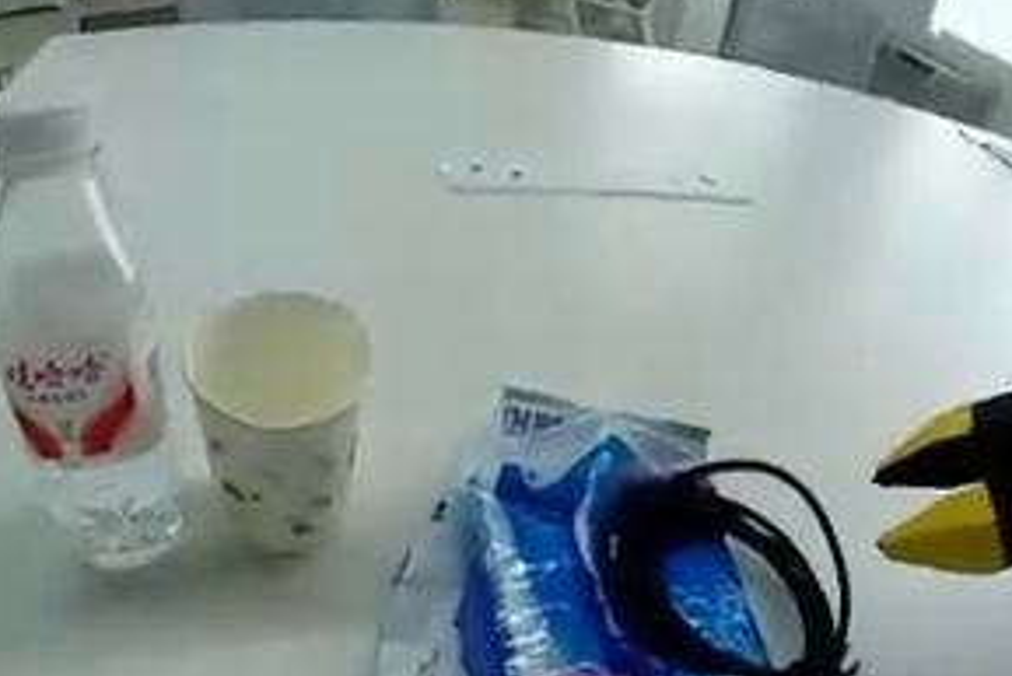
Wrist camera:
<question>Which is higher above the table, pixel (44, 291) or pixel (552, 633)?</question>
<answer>Pixel (44, 291) is higher.</answer>
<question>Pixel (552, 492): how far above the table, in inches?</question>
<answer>Its height is 1.1 inches.</answer>
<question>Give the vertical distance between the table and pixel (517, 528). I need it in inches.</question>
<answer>It's 0.9 inches up.</answer>
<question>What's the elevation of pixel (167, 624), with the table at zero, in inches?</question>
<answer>Its height is 0.0 inches.</answer>
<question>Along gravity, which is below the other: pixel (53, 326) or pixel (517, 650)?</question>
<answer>It's pixel (517, 650).</answer>
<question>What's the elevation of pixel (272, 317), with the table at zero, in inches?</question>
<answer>Its height is 2.9 inches.</answer>
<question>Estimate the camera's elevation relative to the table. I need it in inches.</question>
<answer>It's 9.1 inches up.</answer>
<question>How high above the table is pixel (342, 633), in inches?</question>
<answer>Its height is 0.0 inches.</answer>
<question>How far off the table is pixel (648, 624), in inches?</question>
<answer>Its height is 1.1 inches.</answer>
